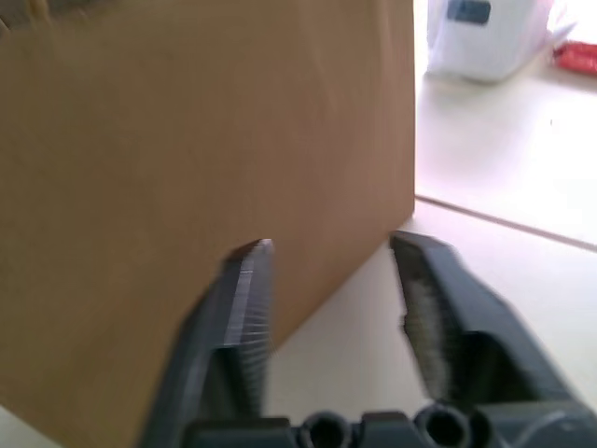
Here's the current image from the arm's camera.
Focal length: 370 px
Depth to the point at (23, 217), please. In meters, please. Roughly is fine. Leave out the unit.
0.08
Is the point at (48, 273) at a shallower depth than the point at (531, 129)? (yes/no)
Yes
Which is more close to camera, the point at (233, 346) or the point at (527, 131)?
point at (233, 346)
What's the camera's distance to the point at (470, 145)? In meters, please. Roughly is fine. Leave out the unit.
0.28
